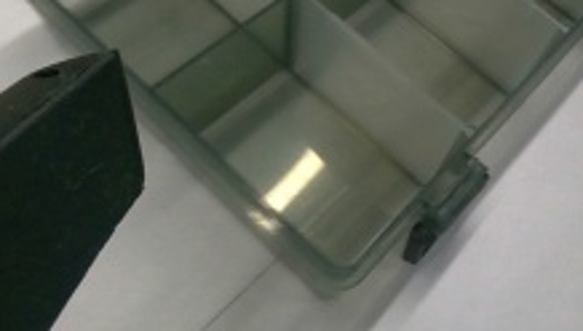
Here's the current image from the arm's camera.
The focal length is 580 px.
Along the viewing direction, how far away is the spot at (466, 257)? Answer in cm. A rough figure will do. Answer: It's about 17 centimetres away.
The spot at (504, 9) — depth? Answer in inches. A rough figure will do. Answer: 7 inches, roughly.
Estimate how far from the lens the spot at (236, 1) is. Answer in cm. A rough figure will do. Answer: 19 centimetres, roughly.
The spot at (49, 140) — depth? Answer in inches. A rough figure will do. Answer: About 3 inches from the camera.
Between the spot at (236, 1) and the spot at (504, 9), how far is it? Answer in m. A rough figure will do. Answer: Roughly 0.09 metres in a straight line.
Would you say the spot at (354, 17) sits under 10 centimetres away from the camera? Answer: No.
